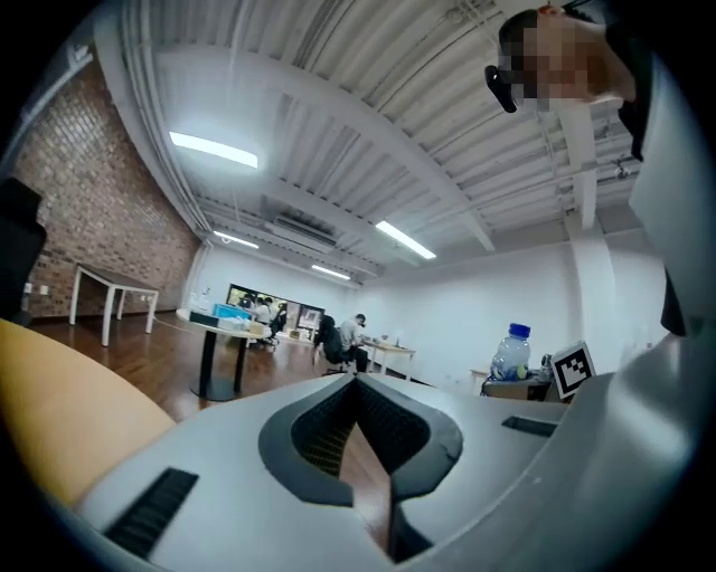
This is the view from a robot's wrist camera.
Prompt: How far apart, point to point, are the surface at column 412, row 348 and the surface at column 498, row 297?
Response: 6.6 ft

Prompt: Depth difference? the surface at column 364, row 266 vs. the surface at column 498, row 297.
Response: 9.0 ft

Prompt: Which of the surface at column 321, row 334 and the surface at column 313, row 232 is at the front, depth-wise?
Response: the surface at column 321, row 334

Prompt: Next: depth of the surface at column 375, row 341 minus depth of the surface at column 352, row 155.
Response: 4.1 ft

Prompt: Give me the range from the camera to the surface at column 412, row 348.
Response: 11.5 ft

